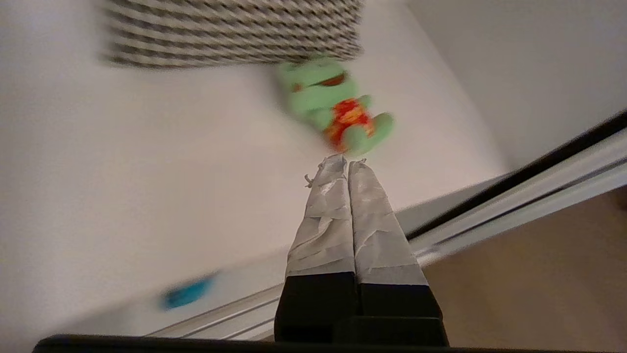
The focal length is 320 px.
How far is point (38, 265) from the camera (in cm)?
32.3
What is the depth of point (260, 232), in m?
0.41
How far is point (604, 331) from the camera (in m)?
1.14
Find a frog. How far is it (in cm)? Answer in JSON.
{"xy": [325, 103], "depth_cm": 47.2}
